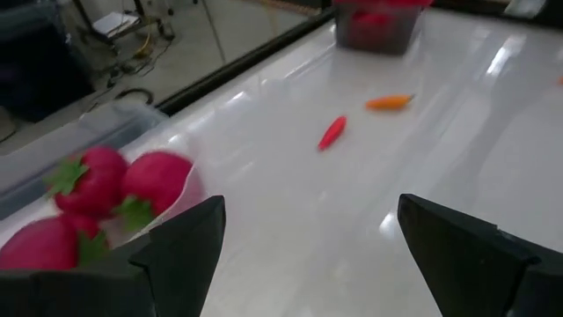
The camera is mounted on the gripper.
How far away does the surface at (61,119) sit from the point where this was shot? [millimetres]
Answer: The surface at (61,119) sits about 2115 mm away.
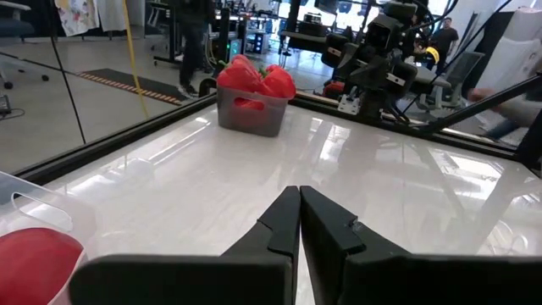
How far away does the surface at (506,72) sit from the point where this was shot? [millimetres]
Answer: The surface at (506,72) sits about 3579 mm away.
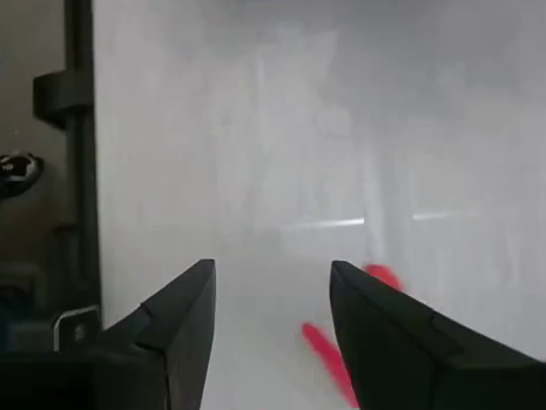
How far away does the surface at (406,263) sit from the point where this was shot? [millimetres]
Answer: The surface at (406,263) sits about 224 mm away.
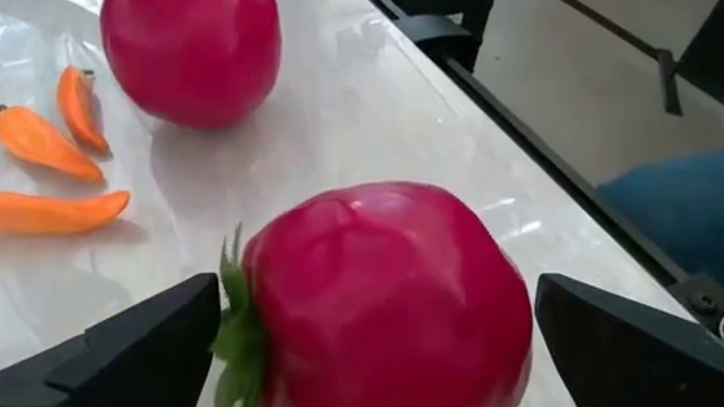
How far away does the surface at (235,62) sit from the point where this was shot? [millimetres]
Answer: The surface at (235,62) sits about 177 mm away.
